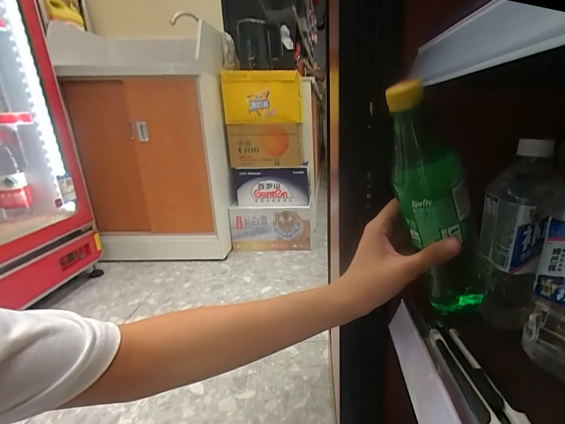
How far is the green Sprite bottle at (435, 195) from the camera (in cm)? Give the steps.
Endpoints: (406, 79), (457, 310)
Real size ≈ 22.0 cm
Size in pixels = √((457 − 406)² + (310 − 79)²) = 237 px
Focal length ≈ 320 px
Distance from the camera = focal length × real size ÷ size in pixels = 320 × 22.0 ÷ 237 = 29.7 cm
